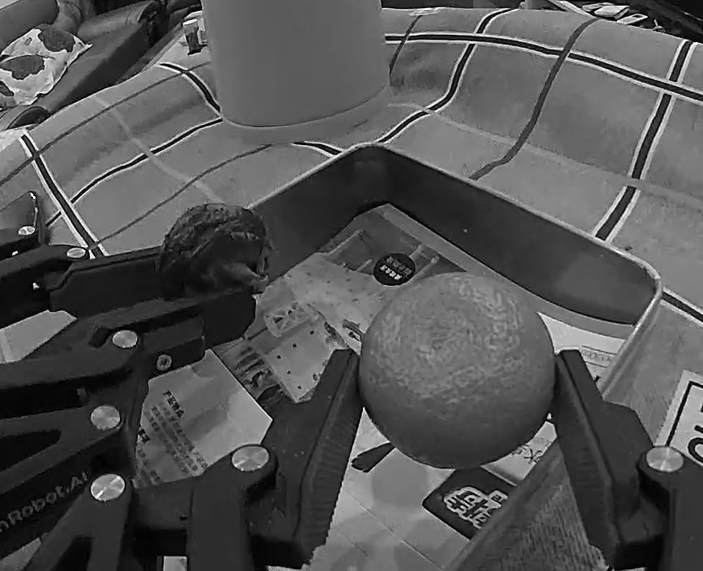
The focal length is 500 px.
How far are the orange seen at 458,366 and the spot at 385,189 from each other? 0.158m.
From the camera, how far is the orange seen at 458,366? 0.099m.
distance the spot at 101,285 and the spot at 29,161 0.288m.
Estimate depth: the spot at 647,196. 0.235m.
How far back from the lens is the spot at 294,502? 0.077m.
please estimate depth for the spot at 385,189 0.243m.
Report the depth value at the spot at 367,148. 0.225m.
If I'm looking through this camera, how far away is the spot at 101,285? 0.150m.
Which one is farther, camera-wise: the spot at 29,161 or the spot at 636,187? The spot at 29,161.
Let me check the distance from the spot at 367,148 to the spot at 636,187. 0.152m.
